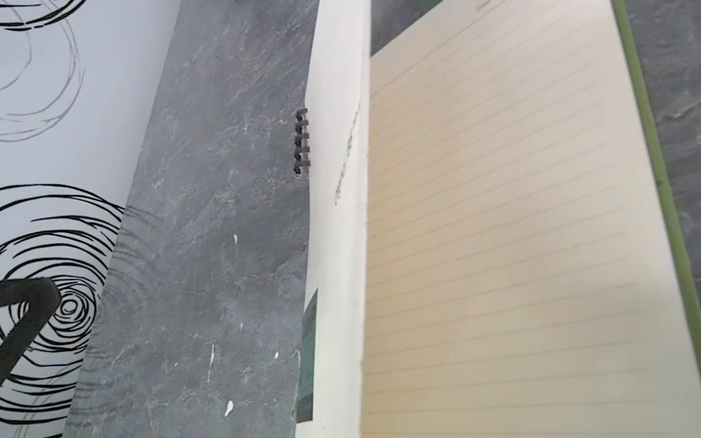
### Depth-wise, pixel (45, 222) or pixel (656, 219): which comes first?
Pixel (656, 219)

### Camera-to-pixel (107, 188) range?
663 mm

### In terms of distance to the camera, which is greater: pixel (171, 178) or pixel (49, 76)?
Pixel (49, 76)

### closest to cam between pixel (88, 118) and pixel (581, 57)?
Pixel (581, 57)

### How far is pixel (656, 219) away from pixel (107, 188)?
685 mm

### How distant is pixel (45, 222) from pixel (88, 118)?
148 mm

